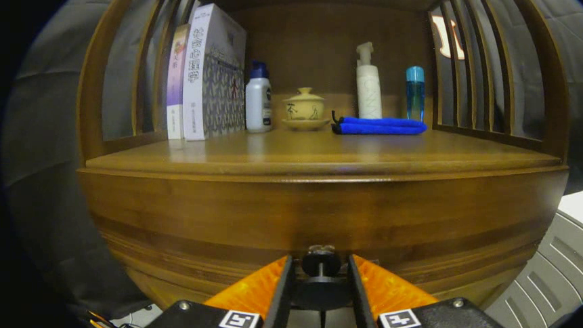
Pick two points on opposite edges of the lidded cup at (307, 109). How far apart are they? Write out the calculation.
Actual size ~ 6.7 cm
Edges: (284, 109), (324, 109)
Size in the image = 324 - 284 = 40 px
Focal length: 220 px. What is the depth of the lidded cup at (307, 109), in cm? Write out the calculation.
Distance = focal length * actual size / size in the image = 220 * 6.7 / 40 = 36.9 cm
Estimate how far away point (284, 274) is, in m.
0.110
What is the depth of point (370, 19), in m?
0.402
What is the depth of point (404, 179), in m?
0.132
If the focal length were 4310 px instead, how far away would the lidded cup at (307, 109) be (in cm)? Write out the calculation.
Distance = focal length * actual size / size in the image = 4310 * 6.7 / 40 = 721.9 cm
